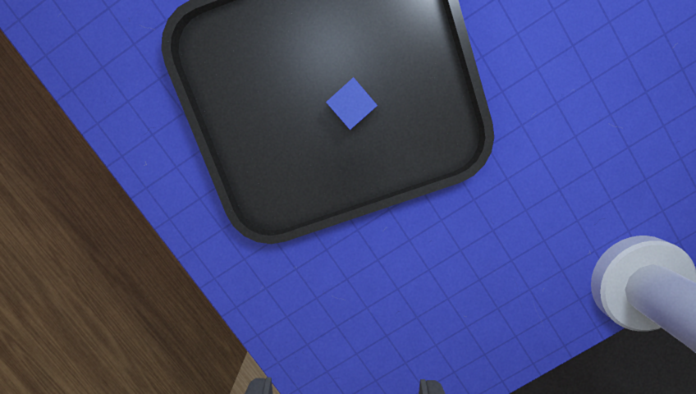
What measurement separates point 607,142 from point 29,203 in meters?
0.823

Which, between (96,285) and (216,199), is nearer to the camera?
(216,199)

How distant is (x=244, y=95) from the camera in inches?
16.02

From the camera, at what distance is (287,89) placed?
40.6cm

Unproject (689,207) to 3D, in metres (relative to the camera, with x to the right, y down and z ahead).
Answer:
(0.321, 0.010, 0.429)

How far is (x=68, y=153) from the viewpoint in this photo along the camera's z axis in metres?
0.908

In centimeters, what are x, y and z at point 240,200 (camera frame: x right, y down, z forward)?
(-10.1, 0.3, 42.5)

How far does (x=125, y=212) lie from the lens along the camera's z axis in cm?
96.7

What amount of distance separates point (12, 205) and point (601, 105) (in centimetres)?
81.0

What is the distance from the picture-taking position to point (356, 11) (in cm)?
39.3

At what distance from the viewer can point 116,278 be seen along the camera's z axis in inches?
32.37

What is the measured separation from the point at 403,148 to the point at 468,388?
25.6cm

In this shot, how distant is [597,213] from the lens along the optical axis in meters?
0.430

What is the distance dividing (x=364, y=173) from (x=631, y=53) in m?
0.259

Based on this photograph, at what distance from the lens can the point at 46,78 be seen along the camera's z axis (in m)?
0.407

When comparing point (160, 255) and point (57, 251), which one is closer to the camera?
point (57, 251)

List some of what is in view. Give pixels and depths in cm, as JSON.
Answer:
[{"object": "tray", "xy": [286, 125], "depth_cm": 41.2}, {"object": "cube", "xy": [351, 103], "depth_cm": 37.8}]
